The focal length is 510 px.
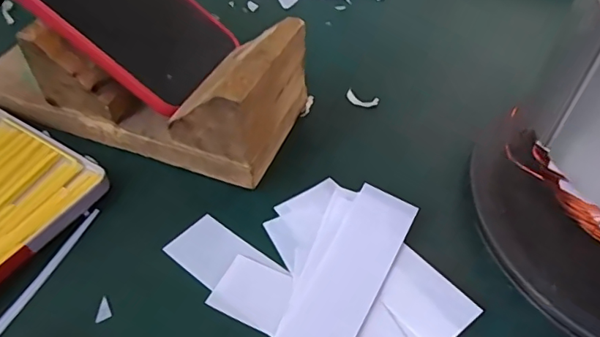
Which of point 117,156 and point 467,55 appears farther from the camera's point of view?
point 467,55

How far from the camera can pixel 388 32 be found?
399 millimetres

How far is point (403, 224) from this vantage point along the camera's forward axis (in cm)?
27.2

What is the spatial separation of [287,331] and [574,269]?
0.471 ft

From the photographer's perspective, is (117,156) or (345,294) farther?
(117,156)

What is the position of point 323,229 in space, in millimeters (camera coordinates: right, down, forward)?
(13, 33, 273)

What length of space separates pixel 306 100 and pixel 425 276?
14.1 centimetres

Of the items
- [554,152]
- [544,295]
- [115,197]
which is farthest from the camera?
[554,152]

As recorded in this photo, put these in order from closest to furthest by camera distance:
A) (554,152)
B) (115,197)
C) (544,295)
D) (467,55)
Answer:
(544,295), (115,197), (554,152), (467,55)

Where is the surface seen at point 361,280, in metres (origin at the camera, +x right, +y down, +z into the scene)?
(0.031, 0.056, 0.257)

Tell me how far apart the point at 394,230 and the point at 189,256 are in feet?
0.352

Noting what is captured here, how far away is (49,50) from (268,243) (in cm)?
16.2

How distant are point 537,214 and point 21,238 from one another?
0.890ft

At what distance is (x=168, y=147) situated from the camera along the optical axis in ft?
0.969

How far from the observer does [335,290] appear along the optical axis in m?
0.253

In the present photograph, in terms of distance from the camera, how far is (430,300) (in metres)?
0.248

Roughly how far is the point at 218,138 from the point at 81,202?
3.33 inches

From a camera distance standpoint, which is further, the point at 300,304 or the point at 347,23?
the point at 347,23

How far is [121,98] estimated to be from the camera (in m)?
0.298

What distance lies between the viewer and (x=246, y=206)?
0.287 m

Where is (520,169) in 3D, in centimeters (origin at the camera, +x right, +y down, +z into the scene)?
(12.4, 0.0, 28.6)

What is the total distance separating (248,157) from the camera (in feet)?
0.918

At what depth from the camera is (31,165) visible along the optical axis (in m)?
0.304
